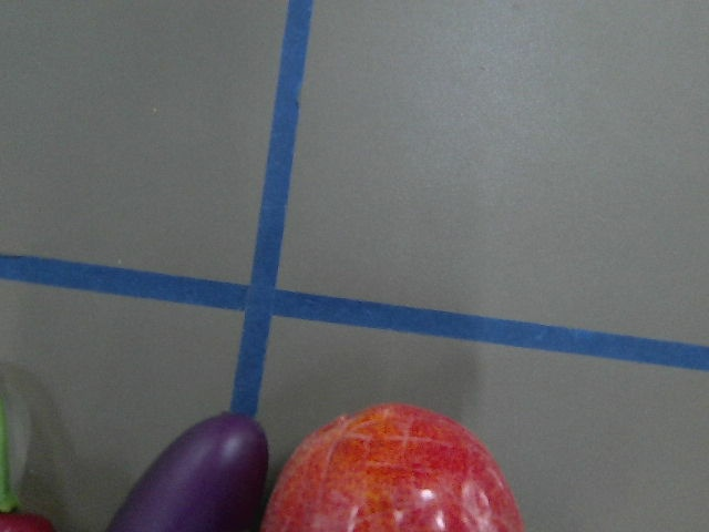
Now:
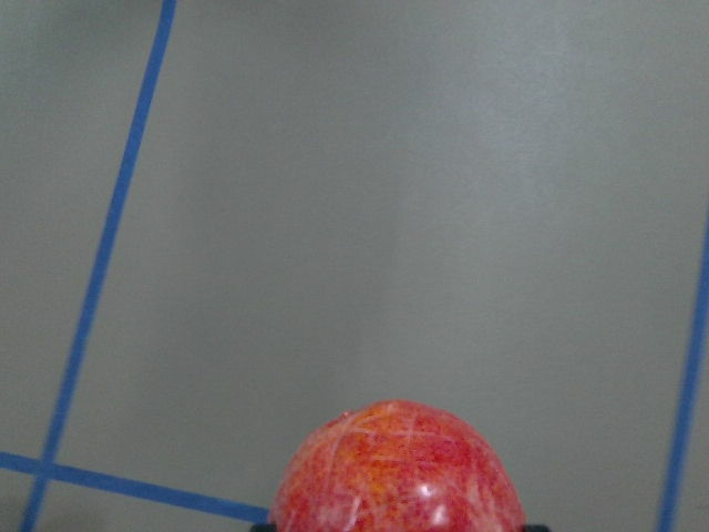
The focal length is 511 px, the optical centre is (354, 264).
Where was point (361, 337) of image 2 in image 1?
out of view
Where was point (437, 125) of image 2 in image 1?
out of view
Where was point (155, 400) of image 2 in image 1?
[484, 183]
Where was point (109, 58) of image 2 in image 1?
out of view
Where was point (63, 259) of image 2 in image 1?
out of view
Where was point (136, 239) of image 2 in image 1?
out of view
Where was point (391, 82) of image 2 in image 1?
out of view
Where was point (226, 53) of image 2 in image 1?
out of view
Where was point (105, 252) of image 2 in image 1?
out of view
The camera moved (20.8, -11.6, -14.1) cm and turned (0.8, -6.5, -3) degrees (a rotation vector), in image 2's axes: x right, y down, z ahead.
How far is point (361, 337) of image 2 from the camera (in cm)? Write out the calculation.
Match in image 1: out of view, so can't triangulate
Depth by eye ≈ 34.0 cm
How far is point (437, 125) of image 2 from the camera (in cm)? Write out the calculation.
Match in image 1: out of view, so can't triangulate
Depth by eye ≈ 35.8 cm
